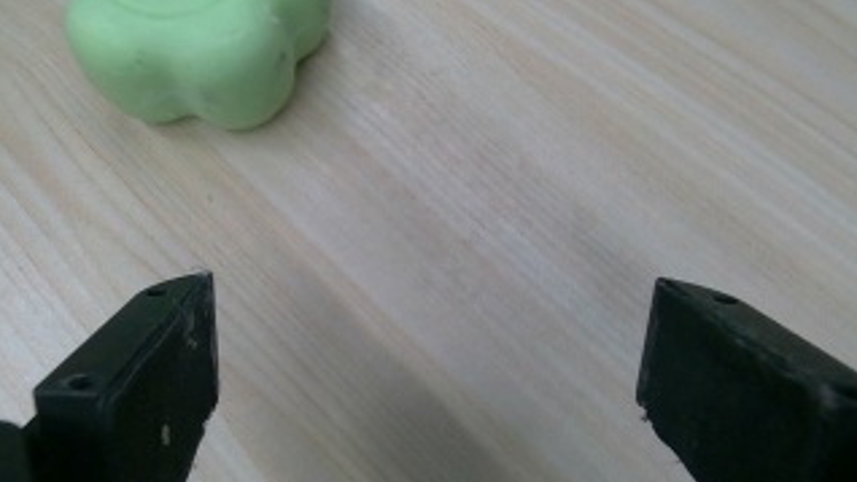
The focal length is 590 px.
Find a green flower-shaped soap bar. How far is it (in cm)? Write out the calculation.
Position in the image: (198, 14)
Opposite edges: (68, 35), (324, 35)
Size in pixels = 324 - 68 = 256 px
True size ≈ 6.0 cm
Depth = focal length * true size / size in pixels = 590 * 6.0 / 256 = 13.8 cm
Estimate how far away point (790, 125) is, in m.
0.15
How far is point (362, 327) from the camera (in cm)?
14.3
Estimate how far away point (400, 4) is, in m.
0.17
